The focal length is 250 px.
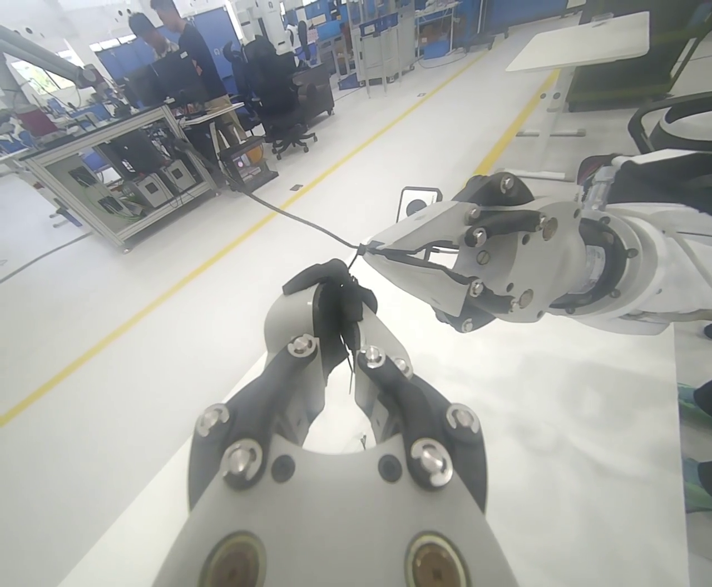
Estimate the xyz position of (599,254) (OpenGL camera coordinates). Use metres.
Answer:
(0.155, 0.022, -0.150)

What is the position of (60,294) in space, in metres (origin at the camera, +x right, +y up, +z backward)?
(-2.549, -0.027, -2.243)

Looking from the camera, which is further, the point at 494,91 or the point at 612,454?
the point at 494,91

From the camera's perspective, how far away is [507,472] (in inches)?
12.60

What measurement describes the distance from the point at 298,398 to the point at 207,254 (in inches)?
93.51

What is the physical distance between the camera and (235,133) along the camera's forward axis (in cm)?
265.0

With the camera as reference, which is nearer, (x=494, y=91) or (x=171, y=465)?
(x=171, y=465)

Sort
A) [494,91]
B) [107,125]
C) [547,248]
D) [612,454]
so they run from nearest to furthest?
[547,248] < [612,454] < [107,125] < [494,91]

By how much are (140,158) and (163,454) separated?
2959 mm

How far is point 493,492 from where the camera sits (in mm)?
311

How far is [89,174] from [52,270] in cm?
113.6

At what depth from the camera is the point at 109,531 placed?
37.9 cm

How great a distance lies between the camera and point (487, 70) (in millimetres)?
3791

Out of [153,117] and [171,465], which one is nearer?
[171,465]

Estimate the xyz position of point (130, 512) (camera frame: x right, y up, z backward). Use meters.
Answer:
(-0.334, -0.348, -0.390)

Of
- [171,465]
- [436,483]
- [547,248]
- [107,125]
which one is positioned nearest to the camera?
[436,483]

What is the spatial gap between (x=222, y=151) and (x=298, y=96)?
1.62 metres

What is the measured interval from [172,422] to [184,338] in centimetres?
52.0

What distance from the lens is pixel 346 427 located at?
1.315ft

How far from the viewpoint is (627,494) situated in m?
0.28

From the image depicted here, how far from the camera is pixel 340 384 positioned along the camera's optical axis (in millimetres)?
452

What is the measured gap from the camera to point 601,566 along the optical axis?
0.840ft

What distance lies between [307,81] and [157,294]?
3.60 m
